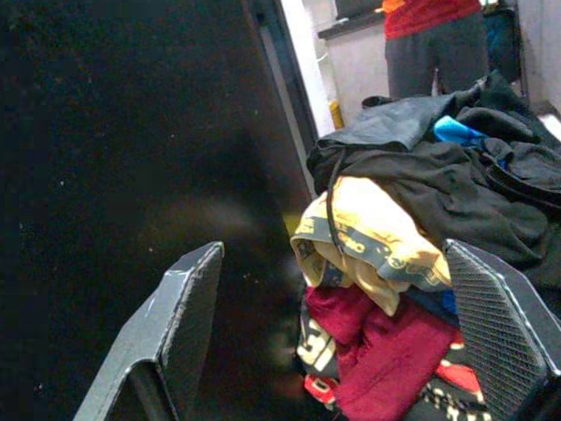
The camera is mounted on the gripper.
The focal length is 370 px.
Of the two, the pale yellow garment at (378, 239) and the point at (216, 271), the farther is the pale yellow garment at (378, 239).
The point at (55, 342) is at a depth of 197 mm.
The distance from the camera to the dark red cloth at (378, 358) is 384 mm.
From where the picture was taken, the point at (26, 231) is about 191 mm away.
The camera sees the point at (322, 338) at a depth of 461 mm.
